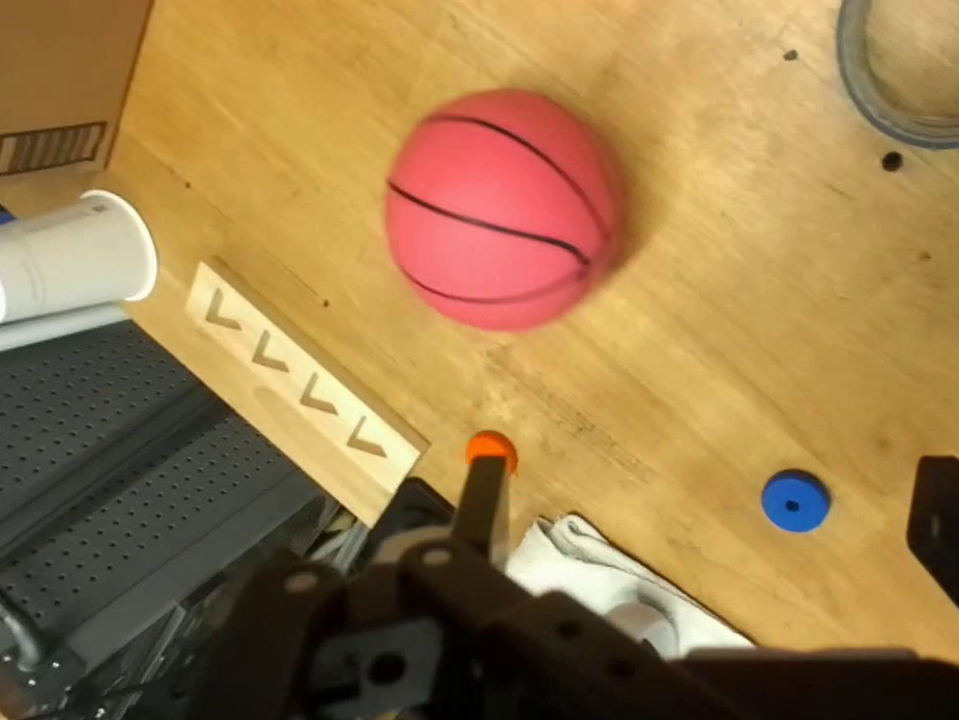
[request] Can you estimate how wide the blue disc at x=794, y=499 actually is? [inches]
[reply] Just about 1.5 in.
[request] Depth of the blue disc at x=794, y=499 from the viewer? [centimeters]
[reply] I'd estimate 44.1 cm.
